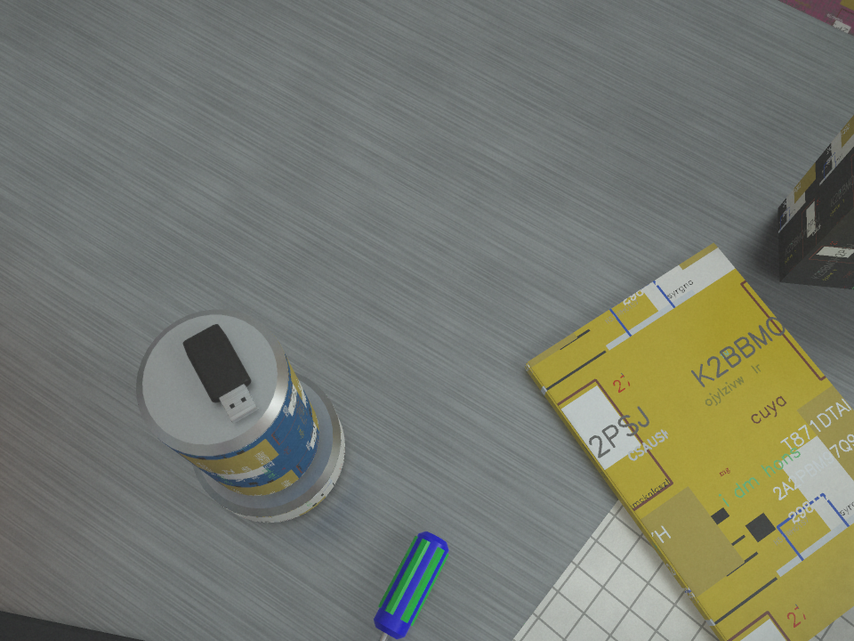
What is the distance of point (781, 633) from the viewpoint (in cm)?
48.4

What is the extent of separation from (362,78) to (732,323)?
11.68 inches

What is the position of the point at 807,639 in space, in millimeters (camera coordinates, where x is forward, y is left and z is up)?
(483, -207, -174)

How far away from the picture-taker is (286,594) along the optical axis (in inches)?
19.76

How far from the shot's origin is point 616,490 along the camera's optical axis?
513 mm

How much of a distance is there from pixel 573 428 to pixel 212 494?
0.210m

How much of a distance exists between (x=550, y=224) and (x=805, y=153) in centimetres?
18.1

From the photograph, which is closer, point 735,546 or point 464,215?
point 735,546

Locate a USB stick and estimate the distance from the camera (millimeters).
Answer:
(221,371), 375 millimeters

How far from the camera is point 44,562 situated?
0.508 metres

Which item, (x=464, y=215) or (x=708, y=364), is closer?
(x=708, y=364)

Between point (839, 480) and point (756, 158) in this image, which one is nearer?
point (839, 480)

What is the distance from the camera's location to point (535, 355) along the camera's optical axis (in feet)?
1.799

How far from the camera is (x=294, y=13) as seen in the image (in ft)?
2.082

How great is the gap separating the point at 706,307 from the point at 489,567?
206 millimetres

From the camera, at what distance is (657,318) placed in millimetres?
545

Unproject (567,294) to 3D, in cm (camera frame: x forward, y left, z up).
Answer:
(56.2, -8.9, 1.7)

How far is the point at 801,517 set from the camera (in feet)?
1.656
